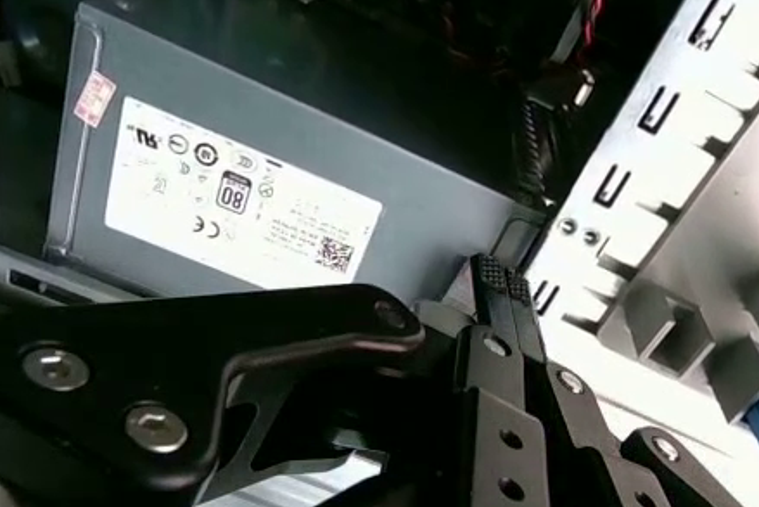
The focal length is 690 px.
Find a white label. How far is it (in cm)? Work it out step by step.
Pixel: (201, 196)
Endpoints: (114, 159), (358, 262)
Size in pixels = √((358 − 114)² + (262 − 159)²) = 265 px
True size ≈ 7.7 cm
Depth = focal length × true size / size in pixels = 690 × 7.7 / 265 = 20.0 cm
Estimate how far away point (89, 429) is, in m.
0.068
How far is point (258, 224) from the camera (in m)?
0.209
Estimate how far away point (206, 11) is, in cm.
21.8
